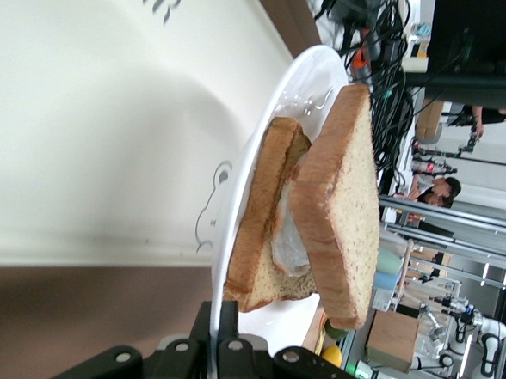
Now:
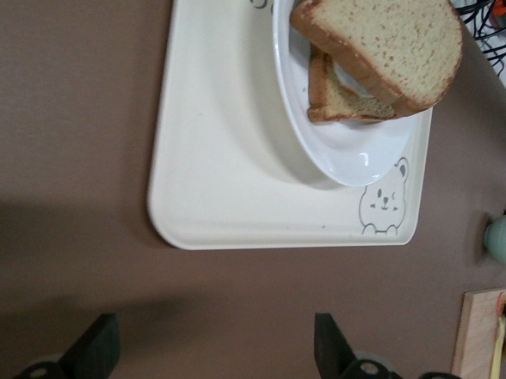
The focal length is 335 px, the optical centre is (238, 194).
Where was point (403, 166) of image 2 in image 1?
hidden
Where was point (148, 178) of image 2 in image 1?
out of view
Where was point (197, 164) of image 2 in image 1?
out of view
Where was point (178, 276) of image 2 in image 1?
out of view
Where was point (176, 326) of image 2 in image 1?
out of view
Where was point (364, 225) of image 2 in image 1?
[200, 243]
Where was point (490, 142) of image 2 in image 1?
hidden
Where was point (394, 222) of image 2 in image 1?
hidden
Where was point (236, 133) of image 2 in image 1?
[26, 106]
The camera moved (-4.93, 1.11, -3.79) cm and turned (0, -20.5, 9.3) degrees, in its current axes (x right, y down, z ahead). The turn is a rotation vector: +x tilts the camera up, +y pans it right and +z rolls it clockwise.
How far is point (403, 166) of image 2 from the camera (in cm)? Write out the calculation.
Same point in image 1: hidden, so can't triangulate
Estimated depth ≈ 42.1 cm
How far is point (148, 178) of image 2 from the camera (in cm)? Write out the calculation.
Same point in image 1: out of view, so can't triangulate
Estimated depth ≈ 20.6 cm
